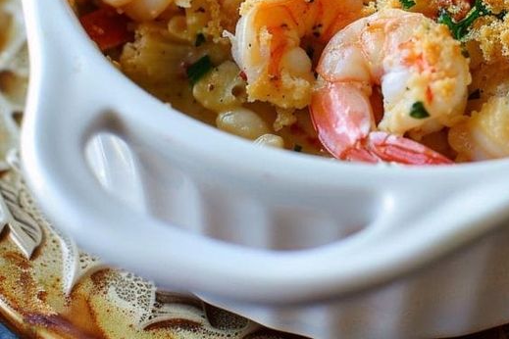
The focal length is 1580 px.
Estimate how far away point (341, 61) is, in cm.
40.5
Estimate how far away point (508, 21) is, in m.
0.42
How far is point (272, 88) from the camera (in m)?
0.40
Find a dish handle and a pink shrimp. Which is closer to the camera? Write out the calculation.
Dish handle: at (229, 264), depth ≈ 34.5 cm
Pink shrimp: at (401, 81), depth ≈ 39.6 cm
Depths: 34.5 < 39.6
Closer: dish handle
